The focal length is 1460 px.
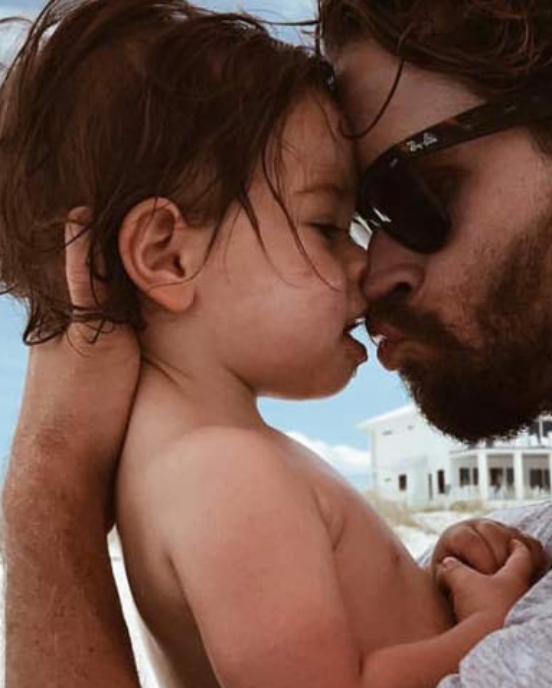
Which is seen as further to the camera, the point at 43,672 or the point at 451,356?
the point at 451,356

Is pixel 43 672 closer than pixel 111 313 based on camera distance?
Yes

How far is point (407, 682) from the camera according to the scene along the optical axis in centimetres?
190

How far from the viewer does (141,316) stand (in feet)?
7.24

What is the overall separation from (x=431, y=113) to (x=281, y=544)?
2.36 feet

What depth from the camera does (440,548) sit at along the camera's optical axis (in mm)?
2376

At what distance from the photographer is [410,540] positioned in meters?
19.2

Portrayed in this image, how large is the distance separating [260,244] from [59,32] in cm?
48

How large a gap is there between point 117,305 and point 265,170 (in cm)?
30

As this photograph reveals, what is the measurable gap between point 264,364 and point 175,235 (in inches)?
9.1

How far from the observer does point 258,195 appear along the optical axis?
7.29 feet

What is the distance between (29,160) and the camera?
232 centimetres

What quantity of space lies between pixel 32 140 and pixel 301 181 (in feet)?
1.38

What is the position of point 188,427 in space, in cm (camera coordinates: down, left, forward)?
(12, 12, 207)

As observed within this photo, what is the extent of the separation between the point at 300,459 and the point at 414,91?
1.92 ft

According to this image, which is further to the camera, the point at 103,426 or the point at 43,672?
the point at 103,426

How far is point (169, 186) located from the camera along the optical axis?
7.23 ft

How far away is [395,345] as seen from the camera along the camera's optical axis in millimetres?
2337

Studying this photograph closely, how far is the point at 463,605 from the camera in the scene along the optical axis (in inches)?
84.5

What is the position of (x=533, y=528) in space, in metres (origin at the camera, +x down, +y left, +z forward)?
(0.33, -0.47, 2.62)

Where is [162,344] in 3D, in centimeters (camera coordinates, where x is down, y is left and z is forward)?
(0, 17, 221)
